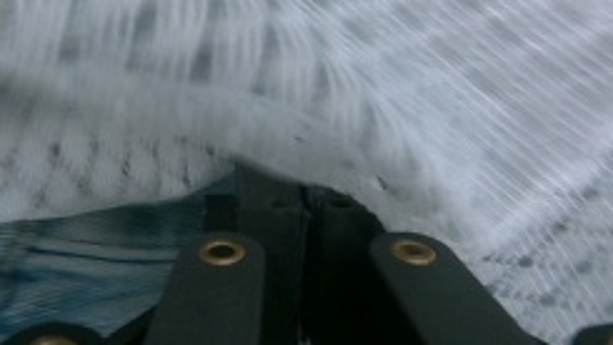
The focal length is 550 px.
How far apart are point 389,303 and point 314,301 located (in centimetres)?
1.8

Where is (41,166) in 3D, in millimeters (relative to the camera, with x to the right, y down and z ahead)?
(-54, -1, 106)

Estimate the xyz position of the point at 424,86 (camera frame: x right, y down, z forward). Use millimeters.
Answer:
(26, -20, 128)

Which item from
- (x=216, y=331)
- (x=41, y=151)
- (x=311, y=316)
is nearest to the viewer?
(x=216, y=331)

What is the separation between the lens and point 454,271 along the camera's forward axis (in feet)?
0.23

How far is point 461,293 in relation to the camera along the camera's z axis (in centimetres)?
6.6

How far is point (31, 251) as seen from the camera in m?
0.11

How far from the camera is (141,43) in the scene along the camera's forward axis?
101 mm

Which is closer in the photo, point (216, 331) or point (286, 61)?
point (216, 331)

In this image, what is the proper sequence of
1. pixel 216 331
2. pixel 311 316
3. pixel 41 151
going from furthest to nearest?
pixel 41 151 → pixel 311 316 → pixel 216 331

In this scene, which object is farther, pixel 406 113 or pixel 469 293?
pixel 406 113

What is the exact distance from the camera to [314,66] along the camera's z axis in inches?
4.35

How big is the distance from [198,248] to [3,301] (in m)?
0.06

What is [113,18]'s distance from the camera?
0.325ft

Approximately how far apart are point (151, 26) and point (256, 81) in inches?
0.92

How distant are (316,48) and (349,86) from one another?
0.034ft

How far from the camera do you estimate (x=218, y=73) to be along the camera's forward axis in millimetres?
106

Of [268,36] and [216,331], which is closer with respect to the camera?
[216,331]

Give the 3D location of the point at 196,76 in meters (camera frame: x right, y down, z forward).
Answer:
(-0.022, -0.019, 0.105)

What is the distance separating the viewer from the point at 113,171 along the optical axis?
0.356ft

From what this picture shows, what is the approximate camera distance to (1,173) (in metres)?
0.10

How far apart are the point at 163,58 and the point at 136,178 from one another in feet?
0.08

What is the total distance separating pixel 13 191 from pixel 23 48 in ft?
0.10
